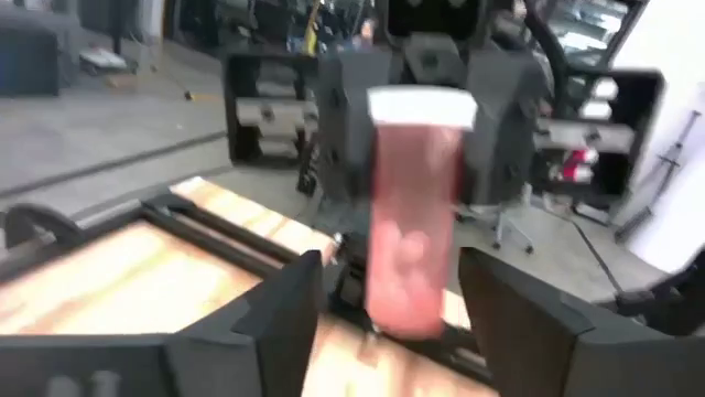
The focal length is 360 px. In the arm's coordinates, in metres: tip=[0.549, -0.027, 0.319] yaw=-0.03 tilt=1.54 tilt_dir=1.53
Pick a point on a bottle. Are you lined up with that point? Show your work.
Bottle: at (413, 221)
Going straight down, the gripper lands at: (388, 264)
Gap right in the picture ≈ -0.001 m
Gap up in the picture ≈ -0.009 m, after correcting for the viewing angle (in raw pixels, the point is above the landing spot)
Picture right, in the arm's axes = (cos(yaw), sin(yaw)) = (cos(-0.03), sin(-0.03)) = (1.000, -0.030)
Picture up, in the arm's axes = (-sin(yaw), cos(yaw)) = (0.030, 1.000)
Move = gap right × picture right + gap up × picture up = -0.001 × (1.000, -0.030) + (-0.009) × (0.030, 1.000) = (-0.001, -0.009) m
Target = tip + move = (0.549, -0.027) + (-0.001, -0.009) = (0.548, -0.036) m
Length of the move = √((-0.001)² + (-0.009)²) = 0.009 m
Lined up (within 0.02 m)? 0.009 < 0.02, so yes
